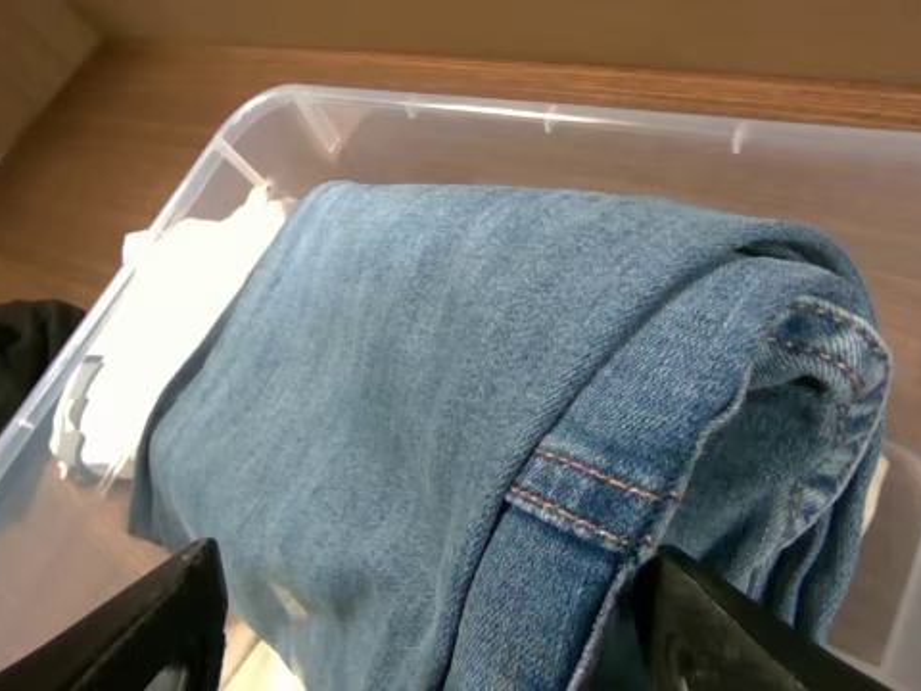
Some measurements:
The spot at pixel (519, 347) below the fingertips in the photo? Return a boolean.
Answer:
False.
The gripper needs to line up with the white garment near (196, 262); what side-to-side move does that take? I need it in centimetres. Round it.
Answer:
Something like 10 centimetres left.
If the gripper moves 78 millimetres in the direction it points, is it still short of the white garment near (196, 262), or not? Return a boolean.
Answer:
True
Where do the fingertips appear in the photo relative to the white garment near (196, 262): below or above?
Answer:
In the photo, the fingertips are below the white garment near (196, 262).
